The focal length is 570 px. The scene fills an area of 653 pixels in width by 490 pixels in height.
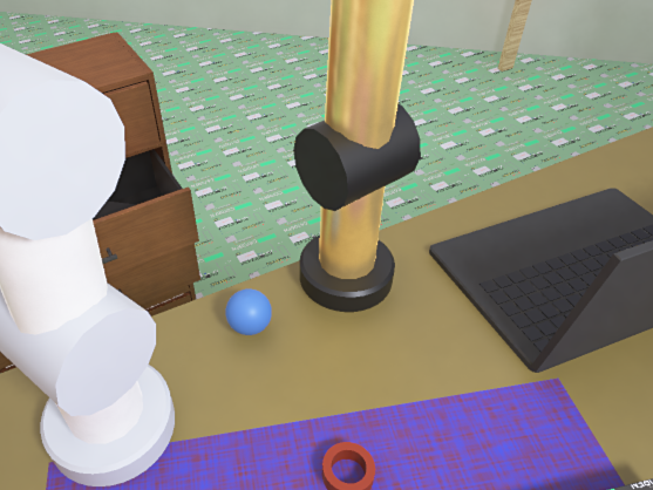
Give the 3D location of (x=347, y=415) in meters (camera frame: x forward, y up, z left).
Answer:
(0.583, -0.173, -0.020)

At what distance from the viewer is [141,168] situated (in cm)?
135.6

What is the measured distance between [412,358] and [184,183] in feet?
5.86

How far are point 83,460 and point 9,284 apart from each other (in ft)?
0.70

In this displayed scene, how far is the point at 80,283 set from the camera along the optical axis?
0.39 meters

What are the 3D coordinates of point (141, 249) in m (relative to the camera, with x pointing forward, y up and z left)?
(1.192, -0.009, 0.399)

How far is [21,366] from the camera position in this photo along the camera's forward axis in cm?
41.3

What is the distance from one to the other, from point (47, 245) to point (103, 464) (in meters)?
0.24

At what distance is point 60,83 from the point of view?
0.29 m

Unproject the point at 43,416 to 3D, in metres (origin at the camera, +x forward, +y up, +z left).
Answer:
(0.524, -0.167, 0.274)

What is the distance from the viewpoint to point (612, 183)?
878 millimetres

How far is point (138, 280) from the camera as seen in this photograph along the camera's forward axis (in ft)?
4.25

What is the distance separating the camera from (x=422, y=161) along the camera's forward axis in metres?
2.40

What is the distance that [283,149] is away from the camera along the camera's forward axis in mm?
2442

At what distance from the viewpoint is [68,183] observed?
324 mm
